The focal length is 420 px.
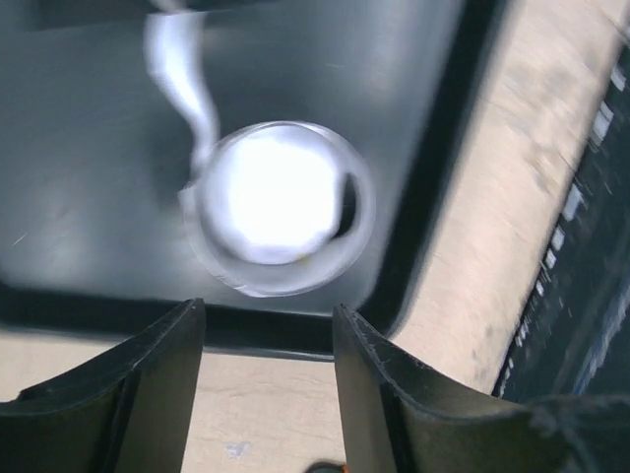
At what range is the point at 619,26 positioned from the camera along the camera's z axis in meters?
0.226

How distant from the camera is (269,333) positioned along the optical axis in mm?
234

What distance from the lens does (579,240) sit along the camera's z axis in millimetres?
270

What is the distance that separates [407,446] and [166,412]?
0.061m

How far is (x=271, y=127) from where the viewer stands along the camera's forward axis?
0.207m

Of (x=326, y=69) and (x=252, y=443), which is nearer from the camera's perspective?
(x=326, y=69)

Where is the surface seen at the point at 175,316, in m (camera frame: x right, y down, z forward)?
(-0.040, 0.023, 0.118)

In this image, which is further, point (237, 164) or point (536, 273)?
point (536, 273)

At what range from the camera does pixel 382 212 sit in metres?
0.236

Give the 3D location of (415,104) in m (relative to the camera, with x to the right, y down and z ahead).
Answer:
(0.051, -0.067, 0.218)

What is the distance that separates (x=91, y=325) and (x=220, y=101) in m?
0.128

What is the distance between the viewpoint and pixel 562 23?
0.220m

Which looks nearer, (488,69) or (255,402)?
(488,69)

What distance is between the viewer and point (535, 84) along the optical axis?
0.229 m

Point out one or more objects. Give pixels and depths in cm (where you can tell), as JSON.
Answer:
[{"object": "curved white dough scrap", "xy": [180, 59], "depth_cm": 18.7}, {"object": "black tray", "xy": [63, 197], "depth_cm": 19.8}, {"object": "metal ring cutter", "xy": [300, 286]}, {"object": "round white dumpling wrapper", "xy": [270, 192], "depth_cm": 21.5}]

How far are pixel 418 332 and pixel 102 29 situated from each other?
0.240 meters

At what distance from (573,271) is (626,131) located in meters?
0.087

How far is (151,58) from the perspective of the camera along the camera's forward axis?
0.184 m
